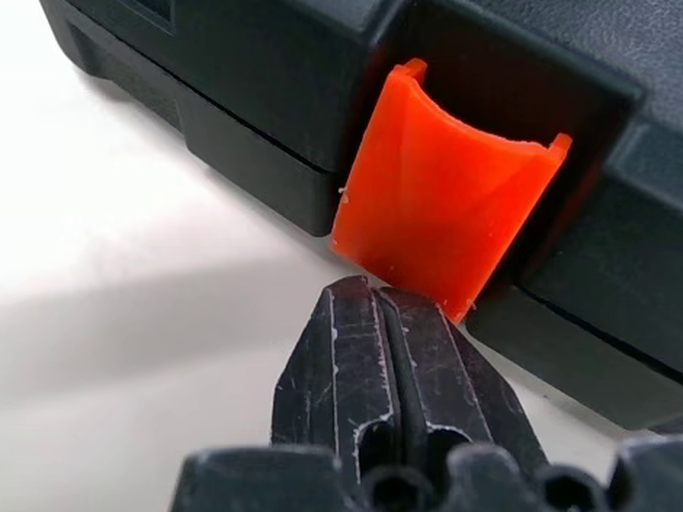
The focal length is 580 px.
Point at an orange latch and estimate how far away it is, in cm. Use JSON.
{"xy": [448, 207], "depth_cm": 8.1}
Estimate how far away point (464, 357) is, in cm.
7.0
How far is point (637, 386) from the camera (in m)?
0.090
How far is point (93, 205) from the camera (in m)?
0.122
